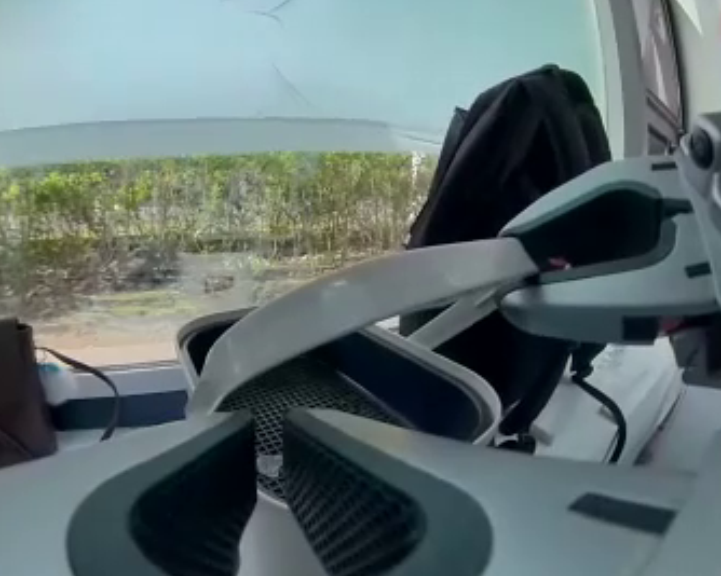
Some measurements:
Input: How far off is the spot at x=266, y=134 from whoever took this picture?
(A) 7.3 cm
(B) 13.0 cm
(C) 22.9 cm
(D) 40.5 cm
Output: D
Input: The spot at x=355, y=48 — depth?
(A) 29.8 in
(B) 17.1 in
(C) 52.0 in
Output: B
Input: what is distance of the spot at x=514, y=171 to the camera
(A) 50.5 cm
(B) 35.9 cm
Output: B
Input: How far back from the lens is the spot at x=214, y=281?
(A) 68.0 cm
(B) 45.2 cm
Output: B
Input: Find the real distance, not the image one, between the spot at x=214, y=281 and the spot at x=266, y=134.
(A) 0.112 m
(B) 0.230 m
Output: B
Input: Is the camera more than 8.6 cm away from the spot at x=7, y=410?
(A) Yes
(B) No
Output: A
